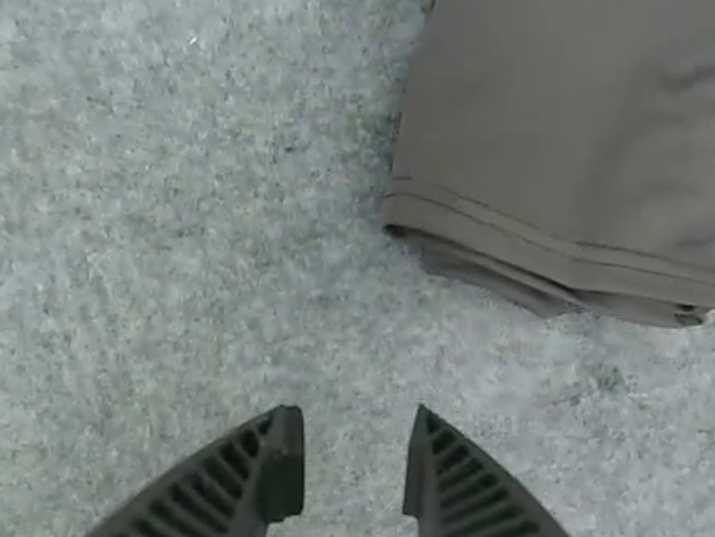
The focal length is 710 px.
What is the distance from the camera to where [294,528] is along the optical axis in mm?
273

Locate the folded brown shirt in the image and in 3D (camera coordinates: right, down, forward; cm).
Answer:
(590,107), at (9.7, -6.7, 30.5)

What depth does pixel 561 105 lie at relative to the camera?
0.301 m

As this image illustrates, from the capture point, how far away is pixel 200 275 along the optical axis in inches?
10.91

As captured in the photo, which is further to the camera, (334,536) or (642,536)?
(642,536)

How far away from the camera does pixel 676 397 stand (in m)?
0.325

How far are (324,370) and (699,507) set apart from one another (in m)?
0.186

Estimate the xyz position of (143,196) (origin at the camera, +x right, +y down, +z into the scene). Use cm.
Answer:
(-8.1, -2.7, 27.4)

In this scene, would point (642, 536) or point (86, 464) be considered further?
point (642, 536)

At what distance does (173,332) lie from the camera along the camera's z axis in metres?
0.272

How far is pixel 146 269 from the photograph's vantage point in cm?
27.2

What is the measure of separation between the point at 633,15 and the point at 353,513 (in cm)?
24.1

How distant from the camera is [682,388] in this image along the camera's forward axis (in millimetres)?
327

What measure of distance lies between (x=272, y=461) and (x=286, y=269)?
0.173m

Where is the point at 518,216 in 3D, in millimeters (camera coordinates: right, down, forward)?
(63, -20, 283)

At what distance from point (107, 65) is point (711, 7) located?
26.0 centimetres

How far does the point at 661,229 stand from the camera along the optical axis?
296 mm

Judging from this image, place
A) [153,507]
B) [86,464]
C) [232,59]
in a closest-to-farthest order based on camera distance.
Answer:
[153,507] < [86,464] < [232,59]
